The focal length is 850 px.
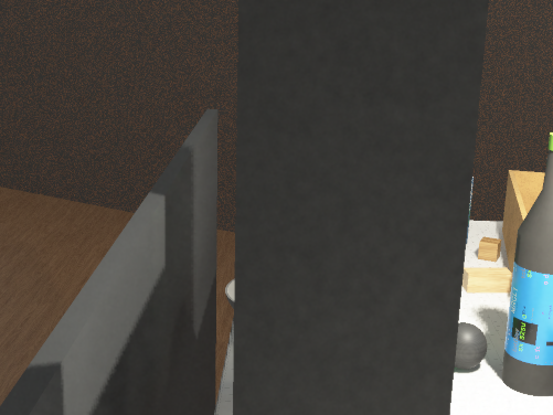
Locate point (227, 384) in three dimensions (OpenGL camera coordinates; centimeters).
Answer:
(-5.6, -20.4, -97.9)

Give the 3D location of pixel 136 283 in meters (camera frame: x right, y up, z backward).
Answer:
(-0.137, -0.074, -0.841)

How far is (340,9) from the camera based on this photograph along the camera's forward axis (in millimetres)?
538

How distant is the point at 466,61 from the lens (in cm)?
54.2

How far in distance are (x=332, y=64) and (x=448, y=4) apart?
8.2 cm

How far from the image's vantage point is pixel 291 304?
59.2 centimetres

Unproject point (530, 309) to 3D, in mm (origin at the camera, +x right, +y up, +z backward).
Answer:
(287, -116, -941)

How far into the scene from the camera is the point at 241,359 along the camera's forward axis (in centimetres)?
60.5

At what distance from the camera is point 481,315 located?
1197 mm

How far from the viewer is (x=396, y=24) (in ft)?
1.77

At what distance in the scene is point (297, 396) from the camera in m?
0.61

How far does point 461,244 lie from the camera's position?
0.57 metres

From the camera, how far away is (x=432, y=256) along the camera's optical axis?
57.8 cm
